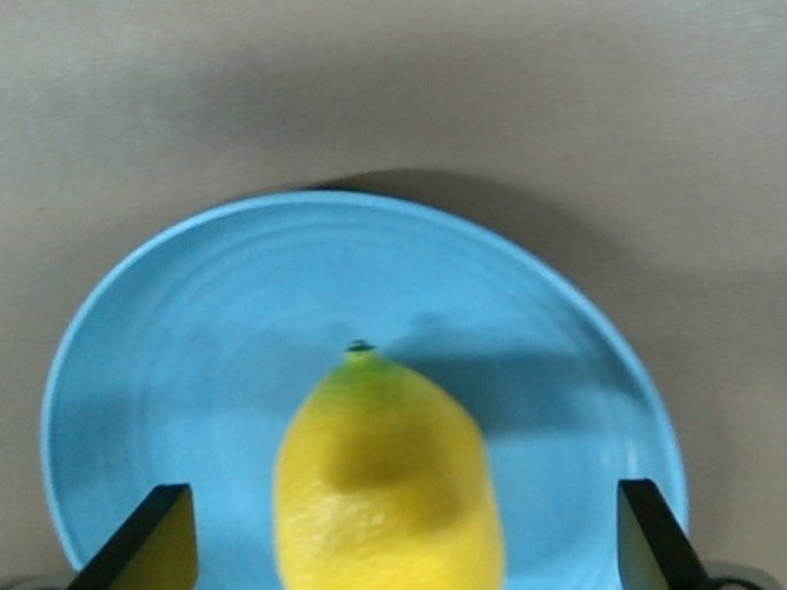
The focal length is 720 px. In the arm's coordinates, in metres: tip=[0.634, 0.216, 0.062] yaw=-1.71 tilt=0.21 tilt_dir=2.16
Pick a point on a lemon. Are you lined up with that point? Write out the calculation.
Lemon: at (387, 522)
Spot straight below the gripper: (423, 447)
Offset right in the picture ~ -0.006 m
Offset up in the picture ~ -0.013 m
Picture right, in the arm's axes = (cos(yaw), sin(yaw)) = (cos(-1.71), sin(-1.71)) = (-0.139, -0.990)
Picture up, in the arm's axes = (-sin(yaw), cos(yaw)) = (0.990, -0.139)
Move = offset right * picture right + offset up * picture up = -0.006 * (-0.139, -0.990) + (-0.013) * (0.990, -0.139) = (-0.012, 0.008) m
New position = tip + move = (0.634, 0.216) + (-0.012, 0.008) = (0.622, 0.224) m
Distance to move = sqrt((-0.012)**2 + 0.008**2) = 0.014 m
Lined up (within 0.02 m)? 0.014 < 0.02, so yes
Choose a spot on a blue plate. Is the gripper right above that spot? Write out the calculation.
Blue plate: at (188, 360)
Spot straight below the gripper: (423, 447)
Offset right in the picture ~ -0.084 m
Offset up in the picture ~ 0.000 m
Picture right, in the arm's axes = (cos(yaw), sin(yaw)) = (cos(-1.71), sin(-1.71)) = (-0.139, -0.990)
Picture up, in the arm's axes = (-sin(yaw), cos(yaw)) = (0.990, -0.139)
Move = offset right * picture right + offset up * picture up = -0.084 * (-0.139, -0.990) + 0.000 * (0.990, -0.139) = (0.012, 0.083) m
New position = tip + move = (0.634, 0.216) + (0.012, 0.083) = (0.646, 0.299) m
Distance to move = sqrt(0.012**2 + 0.083**2) = 0.084 m
Lined up (within 0.02 m)? 0.084 >= 0.02, so no
